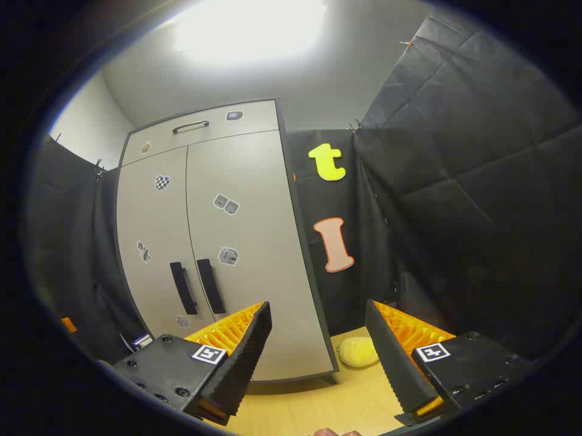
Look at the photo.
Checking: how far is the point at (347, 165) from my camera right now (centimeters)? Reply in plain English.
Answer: The point at (347, 165) sits about 113.2 cm away.
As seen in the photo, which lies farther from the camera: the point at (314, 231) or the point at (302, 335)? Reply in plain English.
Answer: The more distant is the point at (314, 231).
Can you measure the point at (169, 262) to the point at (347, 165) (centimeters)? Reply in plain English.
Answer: Just about 109.4 cm.
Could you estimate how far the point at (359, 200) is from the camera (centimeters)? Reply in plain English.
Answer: Its depth is about 104.9 cm.
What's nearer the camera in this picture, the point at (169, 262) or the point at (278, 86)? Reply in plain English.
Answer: The point at (169, 262) is closer to the camera.
